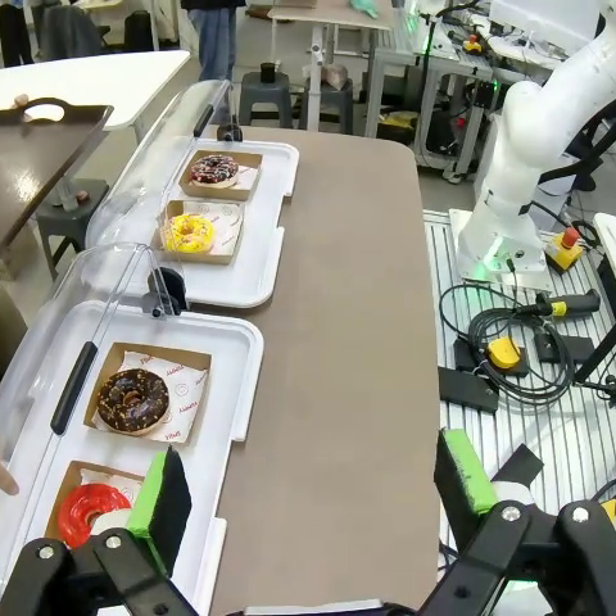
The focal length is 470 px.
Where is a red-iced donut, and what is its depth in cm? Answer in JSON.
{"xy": [214, 167], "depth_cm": 87.2}
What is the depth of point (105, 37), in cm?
347.7
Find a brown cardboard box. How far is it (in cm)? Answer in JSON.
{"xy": [247, 159], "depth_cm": 92.0}
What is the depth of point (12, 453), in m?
0.36
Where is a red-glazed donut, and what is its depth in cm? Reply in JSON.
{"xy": [89, 501], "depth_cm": 47.6}
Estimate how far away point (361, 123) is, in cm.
255.6
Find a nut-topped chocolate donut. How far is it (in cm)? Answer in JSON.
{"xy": [132, 401], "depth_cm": 56.6}
